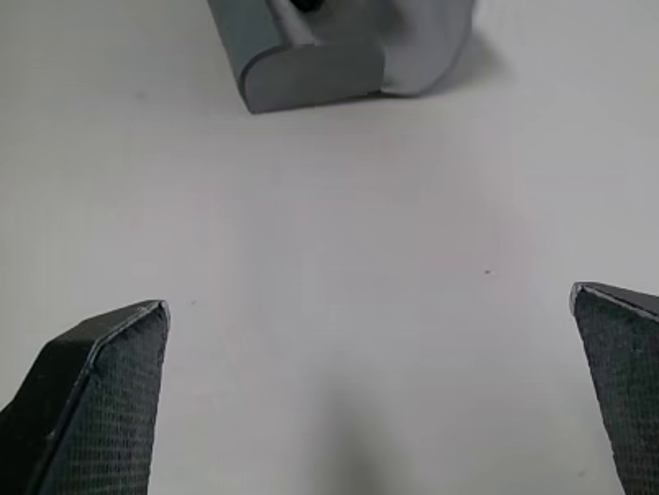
- So how far away from us is the surface at (289, 336) in this picture, in centimetres? Digits only.
= 18.6
- So how far away from us is the surface at (236, 66) in this picture, in centimetres? Digits only.
= 24.9
- So how far away from us is the surface at (341, 330) in this picture, in centimetres? Digits only.
= 19.0
- So how far away from us is the surface at (384, 443) in this picture, in centimetres? Digits only.
= 16.8
- So how far away from us is the surface at (413, 308) in this picture, in centimetres? Digits only.
= 19.7
- So how far away from us is the surface at (402, 323) in this picture, in centimetres? Digits only.
= 19.3
- The surface at (153, 336) — depth, in centimetres? Digits only.
= 9.2
